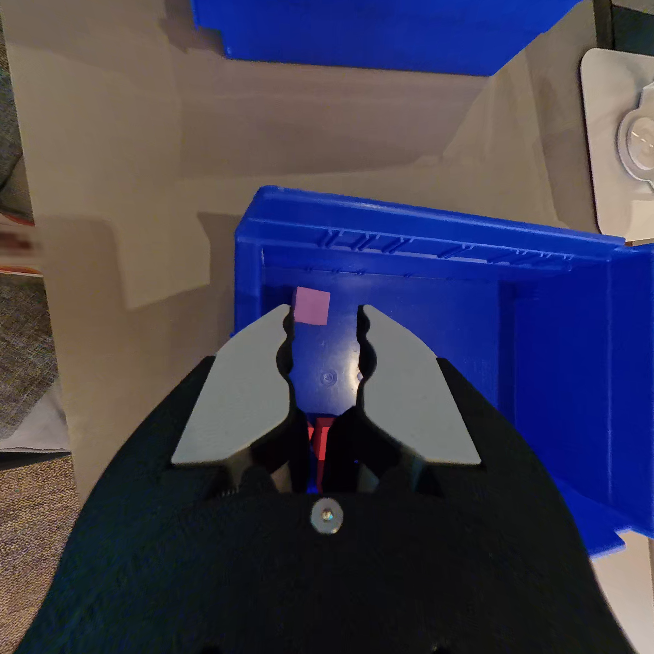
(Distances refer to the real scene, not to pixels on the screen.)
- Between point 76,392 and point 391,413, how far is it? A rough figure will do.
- 22 centimetres.
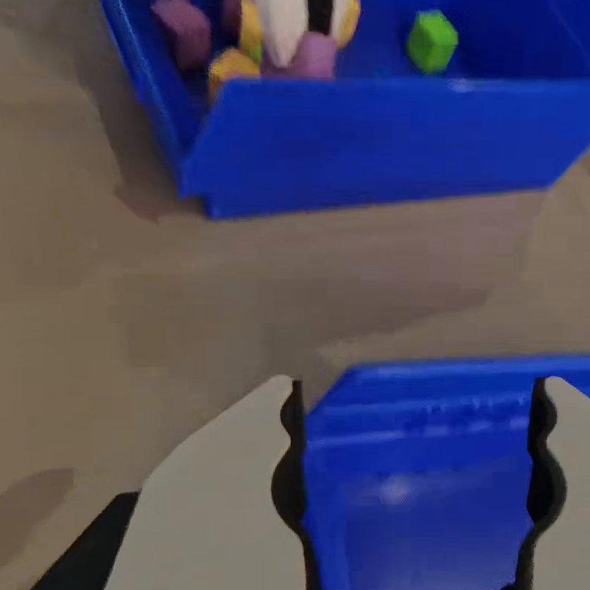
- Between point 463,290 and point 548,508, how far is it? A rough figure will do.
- 30 centimetres.
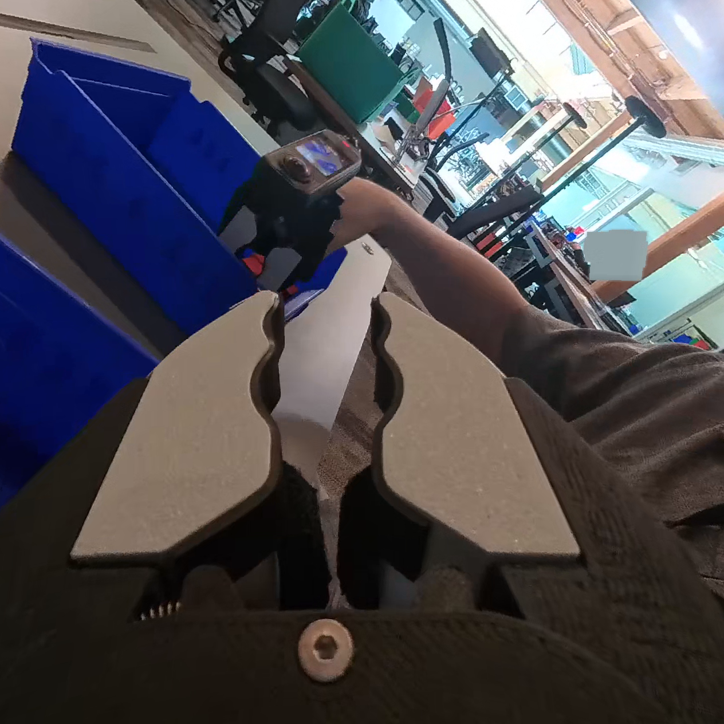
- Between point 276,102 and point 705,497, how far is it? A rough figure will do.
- 245 centimetres.
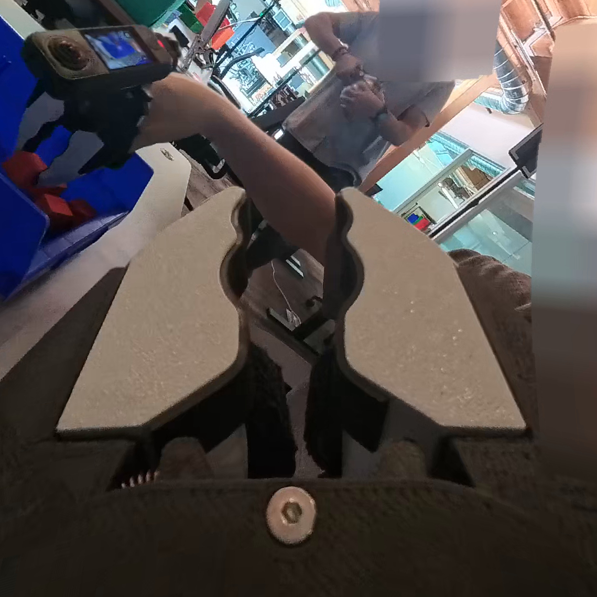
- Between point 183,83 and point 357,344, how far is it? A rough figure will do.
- 39 centimetres.
